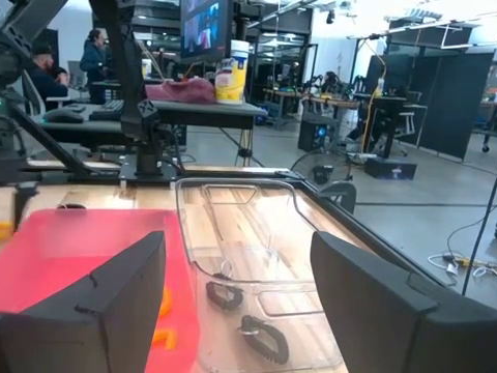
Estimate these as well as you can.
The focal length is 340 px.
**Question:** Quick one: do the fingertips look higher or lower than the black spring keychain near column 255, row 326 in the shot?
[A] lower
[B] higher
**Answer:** [B]

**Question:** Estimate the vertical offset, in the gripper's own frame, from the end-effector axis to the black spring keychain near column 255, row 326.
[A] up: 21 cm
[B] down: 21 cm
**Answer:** [B]

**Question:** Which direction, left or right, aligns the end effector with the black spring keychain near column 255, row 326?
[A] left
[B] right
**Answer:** [B]

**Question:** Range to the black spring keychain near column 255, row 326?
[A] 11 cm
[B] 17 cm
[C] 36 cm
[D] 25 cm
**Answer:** [C]

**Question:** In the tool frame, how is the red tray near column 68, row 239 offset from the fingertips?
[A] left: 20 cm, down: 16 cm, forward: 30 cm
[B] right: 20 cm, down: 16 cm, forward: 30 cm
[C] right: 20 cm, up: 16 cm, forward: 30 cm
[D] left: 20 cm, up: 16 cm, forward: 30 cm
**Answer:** [A]

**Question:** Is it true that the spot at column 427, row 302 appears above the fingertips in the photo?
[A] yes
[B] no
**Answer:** [B]

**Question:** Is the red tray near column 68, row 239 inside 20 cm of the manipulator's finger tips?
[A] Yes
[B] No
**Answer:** [B]

